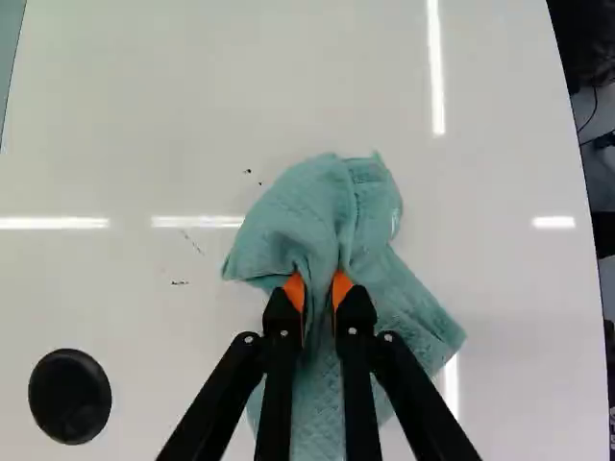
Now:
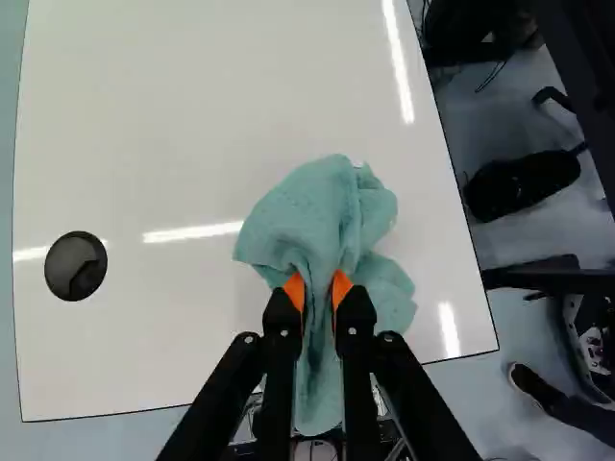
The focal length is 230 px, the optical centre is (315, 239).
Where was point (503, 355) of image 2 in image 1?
hidden
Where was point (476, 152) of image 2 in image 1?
hidden
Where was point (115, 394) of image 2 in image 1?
out of view
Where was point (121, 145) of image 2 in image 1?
[140, 232]
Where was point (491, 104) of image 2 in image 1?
hidden
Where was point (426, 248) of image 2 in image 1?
[551, 439]
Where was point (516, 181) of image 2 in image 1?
hidden
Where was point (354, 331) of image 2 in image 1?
on the gripper
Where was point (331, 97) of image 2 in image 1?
[448, 201]
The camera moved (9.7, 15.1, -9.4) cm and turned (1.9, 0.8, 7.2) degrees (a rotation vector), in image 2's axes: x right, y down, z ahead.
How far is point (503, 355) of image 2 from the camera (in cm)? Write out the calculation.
Match in image 1: hidden, so can't triangulate
Depth by eye ≈ 101.4 cm
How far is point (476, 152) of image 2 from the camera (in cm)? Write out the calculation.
Match in image 1: hidden, so can't triangulate
Depth by eye ≈ 114.0 cm
